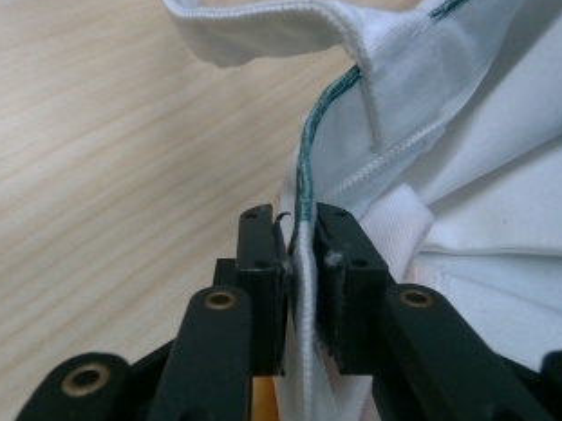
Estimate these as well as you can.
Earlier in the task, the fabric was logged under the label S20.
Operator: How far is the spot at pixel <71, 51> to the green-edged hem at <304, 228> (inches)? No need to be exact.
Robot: Approximately 7 inches
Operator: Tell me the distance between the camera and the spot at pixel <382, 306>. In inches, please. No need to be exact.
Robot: Approximately 3 inches
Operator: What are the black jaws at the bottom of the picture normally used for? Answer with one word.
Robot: Gripping
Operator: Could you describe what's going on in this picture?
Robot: A black robotic gripper is pinching the edge of a piece of white fabric. The fabric has stitched seams and lies in folds towards the right. The surface beneath it is pale with a wood grain.
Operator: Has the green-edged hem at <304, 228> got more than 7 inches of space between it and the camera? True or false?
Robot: False
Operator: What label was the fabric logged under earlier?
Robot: The fabric was logged under the label S20.
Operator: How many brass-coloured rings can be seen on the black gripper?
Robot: Three rings.
